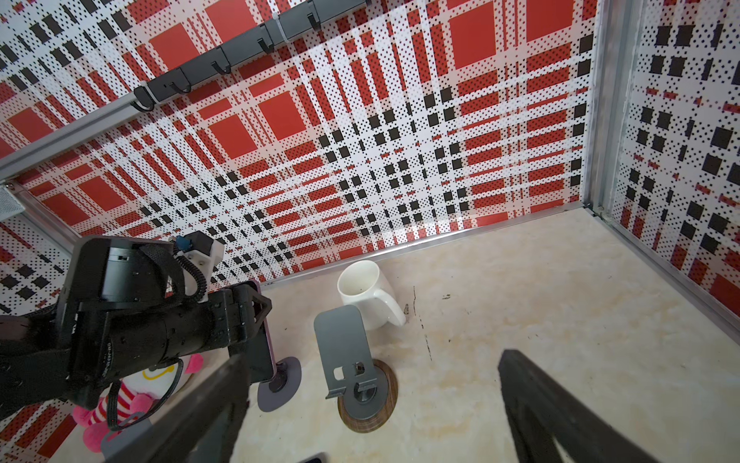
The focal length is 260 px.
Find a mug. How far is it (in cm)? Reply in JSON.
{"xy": [360, 275], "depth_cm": 49.0}
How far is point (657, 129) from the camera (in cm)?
39.0
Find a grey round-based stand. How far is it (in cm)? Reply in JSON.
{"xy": [276, 391], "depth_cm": 44.0}
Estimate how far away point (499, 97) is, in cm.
47.4
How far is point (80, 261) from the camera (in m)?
0.219
